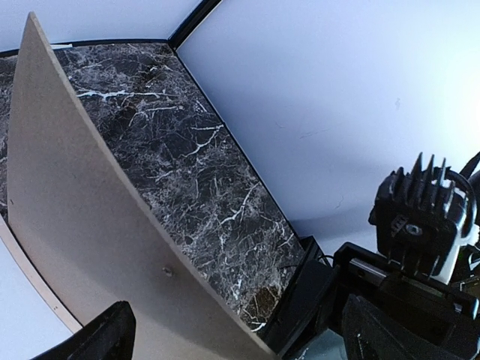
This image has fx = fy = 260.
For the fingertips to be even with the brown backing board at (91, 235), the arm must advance 4 centimeters.
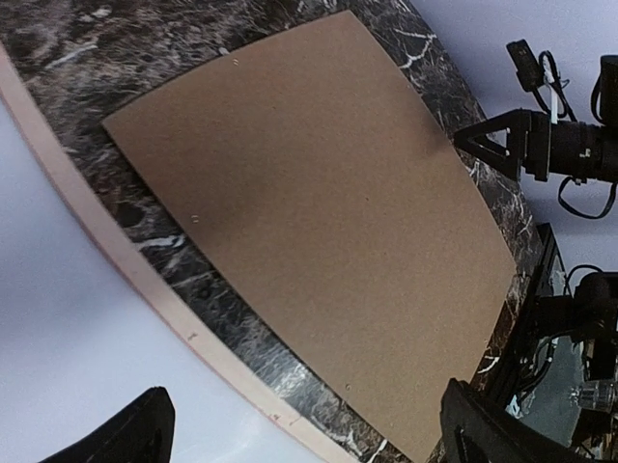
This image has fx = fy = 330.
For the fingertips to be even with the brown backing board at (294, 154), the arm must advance 19 centimeters.
